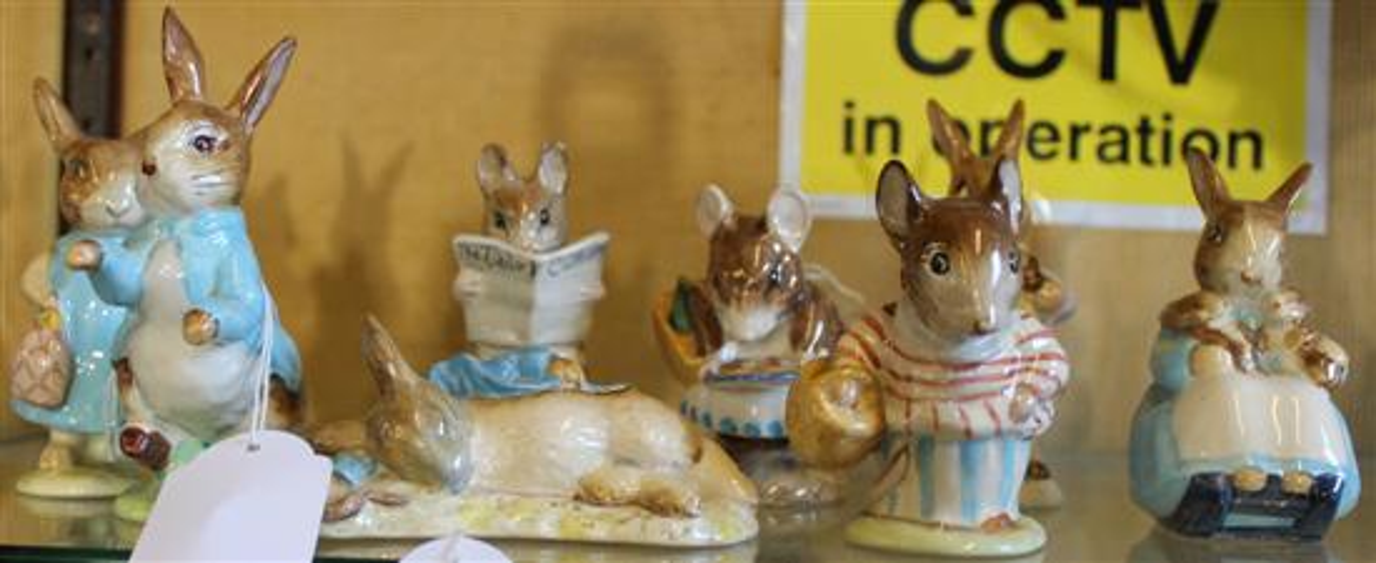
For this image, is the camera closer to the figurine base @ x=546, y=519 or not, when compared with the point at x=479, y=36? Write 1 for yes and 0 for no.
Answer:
1
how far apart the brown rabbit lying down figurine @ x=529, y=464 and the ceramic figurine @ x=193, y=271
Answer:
84 millimeters
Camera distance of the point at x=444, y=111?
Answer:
644 millimeters
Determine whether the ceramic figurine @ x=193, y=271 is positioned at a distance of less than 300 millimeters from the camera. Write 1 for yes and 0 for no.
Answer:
0
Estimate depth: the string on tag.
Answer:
510 millimeters
